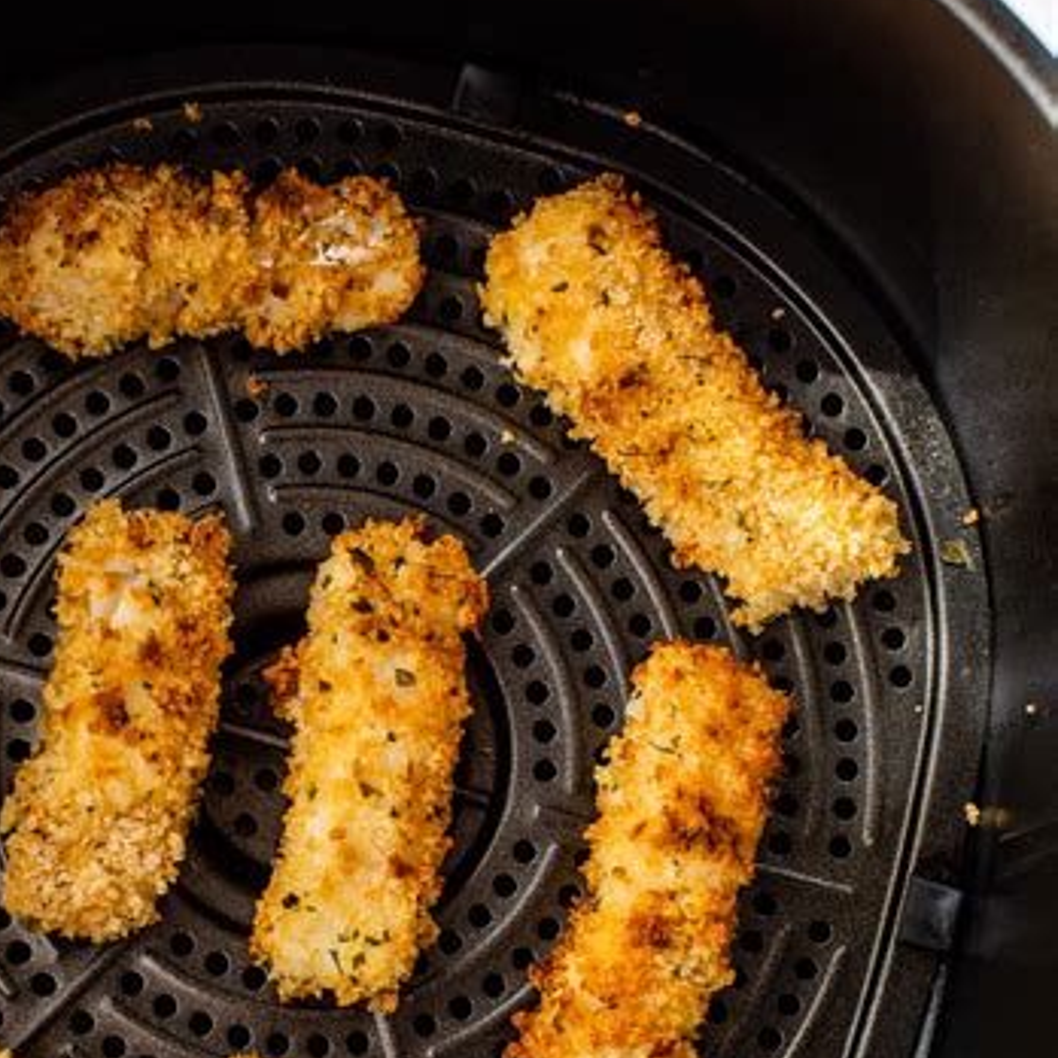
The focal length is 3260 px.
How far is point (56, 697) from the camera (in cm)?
48.8
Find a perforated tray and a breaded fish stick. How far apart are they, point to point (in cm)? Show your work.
Perforated tray: pixel (512, 776), depth ≈ 49.9 cm
Breaded fish stick: pixel (369, 764), depth ≈ 48.4 cm
Gap in the image plane ≈ 2.2 cm
Depth gap = 49.9 − 48.4 = 1.5 cm
Distance = √(gap in the image plane² + depth gap²) = √(2.2² + 1.5²) = 2.7 cm
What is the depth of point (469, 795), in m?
0.499
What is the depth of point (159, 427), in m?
0.499
